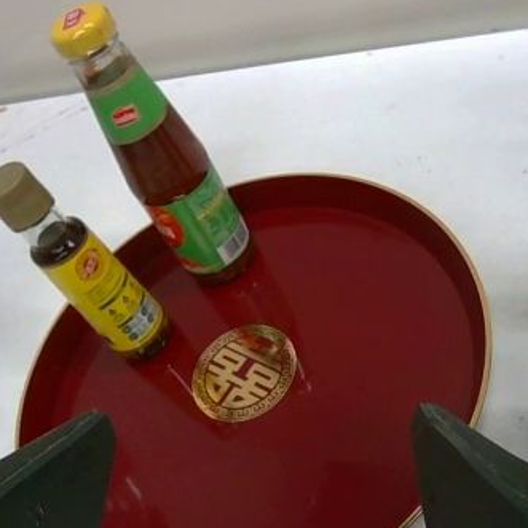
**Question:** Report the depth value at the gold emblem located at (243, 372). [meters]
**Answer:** Roughly 0.396 meters.

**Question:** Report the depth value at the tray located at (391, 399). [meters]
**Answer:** Roughly 0.351 meters.

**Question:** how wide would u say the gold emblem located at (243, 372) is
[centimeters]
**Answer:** Roughly 6.9 centimeters.

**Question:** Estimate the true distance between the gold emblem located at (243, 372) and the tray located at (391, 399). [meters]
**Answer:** Roughly 0.098 meters.

